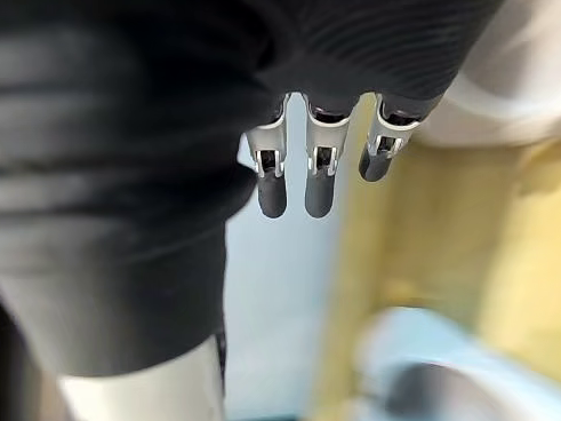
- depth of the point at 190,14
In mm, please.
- ~44 mm.
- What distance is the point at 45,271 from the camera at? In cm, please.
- ~4.9 cm.
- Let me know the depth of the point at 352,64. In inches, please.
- ~2.7 in.
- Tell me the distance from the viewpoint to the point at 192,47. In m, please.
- ~0.046 m.
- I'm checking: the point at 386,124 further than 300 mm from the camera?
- No.
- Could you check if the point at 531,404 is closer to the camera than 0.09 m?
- No.
